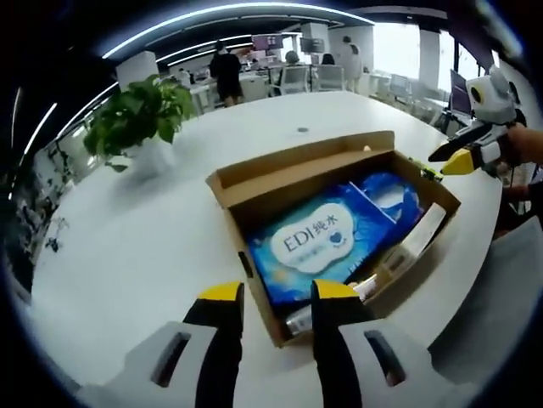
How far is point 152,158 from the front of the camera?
1.358ft

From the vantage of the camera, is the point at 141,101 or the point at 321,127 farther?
the point at 321,127

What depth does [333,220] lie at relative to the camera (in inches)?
8.68

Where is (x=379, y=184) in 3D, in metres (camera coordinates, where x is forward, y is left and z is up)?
(0.245, -0.157, 0.027)

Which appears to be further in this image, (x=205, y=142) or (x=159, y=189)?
(x=205, y=142)

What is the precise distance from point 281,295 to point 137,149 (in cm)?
48.3

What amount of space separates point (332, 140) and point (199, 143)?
1.464ft

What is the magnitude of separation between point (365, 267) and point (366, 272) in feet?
0.034

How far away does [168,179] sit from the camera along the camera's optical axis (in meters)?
0.425

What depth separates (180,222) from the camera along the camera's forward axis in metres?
0.310

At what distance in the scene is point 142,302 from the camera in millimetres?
192

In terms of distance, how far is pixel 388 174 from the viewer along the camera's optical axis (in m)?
0.252

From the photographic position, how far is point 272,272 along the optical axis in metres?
0.194

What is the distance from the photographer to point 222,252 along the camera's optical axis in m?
0.256

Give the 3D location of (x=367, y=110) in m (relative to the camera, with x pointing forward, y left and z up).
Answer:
(0.686, -0.420, 0.429)

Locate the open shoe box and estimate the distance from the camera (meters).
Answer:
[254,200], 0.207 meters

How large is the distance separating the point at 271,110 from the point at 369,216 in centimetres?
70.7

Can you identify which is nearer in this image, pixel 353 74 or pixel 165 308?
pixel 165 308
